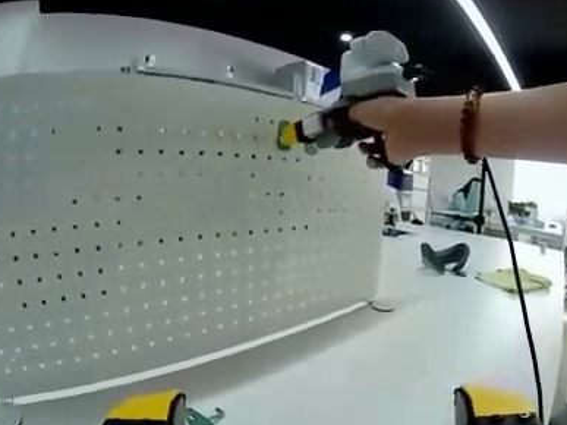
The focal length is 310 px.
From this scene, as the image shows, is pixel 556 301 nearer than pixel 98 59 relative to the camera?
Yes

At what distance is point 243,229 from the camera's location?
1.382 ft

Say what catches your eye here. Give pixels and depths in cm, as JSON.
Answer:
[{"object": "upright white pegboard", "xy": [154, 235], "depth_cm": 34.3}, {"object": "small green hook", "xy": [204, 419], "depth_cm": 25.3}]

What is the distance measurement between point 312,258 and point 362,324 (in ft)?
0.532

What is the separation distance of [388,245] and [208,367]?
1.053 meters

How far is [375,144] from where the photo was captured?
1.111 feet

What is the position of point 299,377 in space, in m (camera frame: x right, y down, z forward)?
(0.018, 0.216, 0.368)

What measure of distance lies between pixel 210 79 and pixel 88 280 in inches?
91.43

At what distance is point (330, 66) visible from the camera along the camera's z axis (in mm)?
3933

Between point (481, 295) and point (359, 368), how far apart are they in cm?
49.2

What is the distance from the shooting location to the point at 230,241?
1.344 feet

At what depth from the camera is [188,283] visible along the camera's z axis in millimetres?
376

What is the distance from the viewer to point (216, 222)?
39.4cm

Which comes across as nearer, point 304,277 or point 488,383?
point 488,383

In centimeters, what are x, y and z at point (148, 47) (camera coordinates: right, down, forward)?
(-128.1, -156.2, 241.6)

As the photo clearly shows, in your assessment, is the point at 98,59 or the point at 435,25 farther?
the point at 435,25

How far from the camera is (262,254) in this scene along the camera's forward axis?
44.6cm

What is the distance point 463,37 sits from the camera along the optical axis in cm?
286.3
